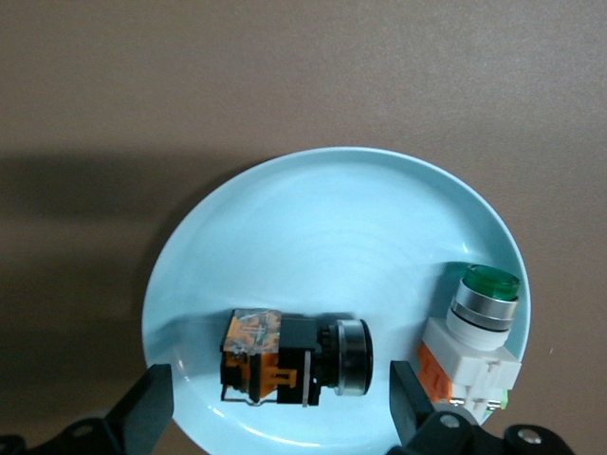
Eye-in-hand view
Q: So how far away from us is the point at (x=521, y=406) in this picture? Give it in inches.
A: ~8.5 inches
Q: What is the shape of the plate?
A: Round
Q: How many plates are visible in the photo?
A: One plate
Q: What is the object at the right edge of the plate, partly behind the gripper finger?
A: A push-button switch
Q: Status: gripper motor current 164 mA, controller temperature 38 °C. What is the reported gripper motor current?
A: The reported gripper motor current is 164 mA.
